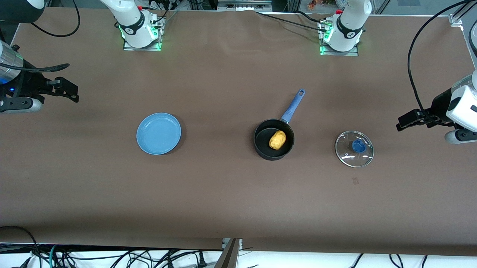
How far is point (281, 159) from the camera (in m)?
1.069
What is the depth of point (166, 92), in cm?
117.9
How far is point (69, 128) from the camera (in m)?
1.118
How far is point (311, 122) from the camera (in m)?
1.127
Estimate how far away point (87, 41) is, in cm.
127.2
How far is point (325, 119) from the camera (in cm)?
113.0
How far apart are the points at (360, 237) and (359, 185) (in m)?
0.205
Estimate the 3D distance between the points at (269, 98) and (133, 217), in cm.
78.8
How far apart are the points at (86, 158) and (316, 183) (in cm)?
100.6
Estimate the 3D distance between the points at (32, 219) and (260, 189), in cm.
94.4
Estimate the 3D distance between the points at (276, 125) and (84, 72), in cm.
98.6
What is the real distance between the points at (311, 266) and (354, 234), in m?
0.216
